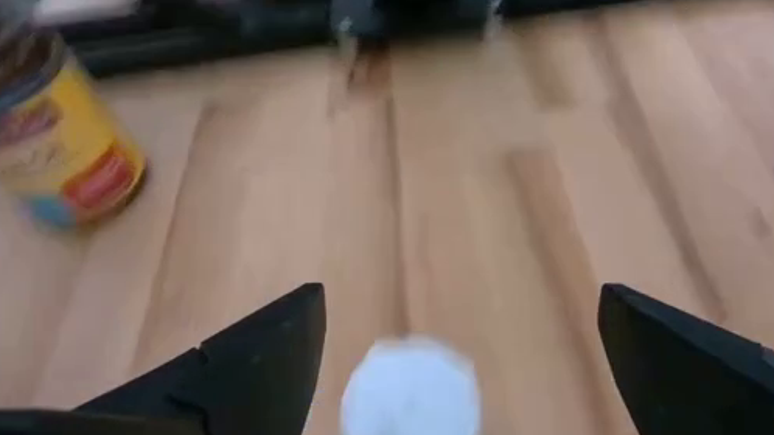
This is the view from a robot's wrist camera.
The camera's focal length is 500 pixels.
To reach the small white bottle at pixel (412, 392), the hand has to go left.
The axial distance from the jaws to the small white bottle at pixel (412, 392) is 18 mm.
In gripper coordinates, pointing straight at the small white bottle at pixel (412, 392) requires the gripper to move down.
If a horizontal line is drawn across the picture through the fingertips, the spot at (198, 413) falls below it.
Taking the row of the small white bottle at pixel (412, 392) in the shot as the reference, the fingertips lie above it.
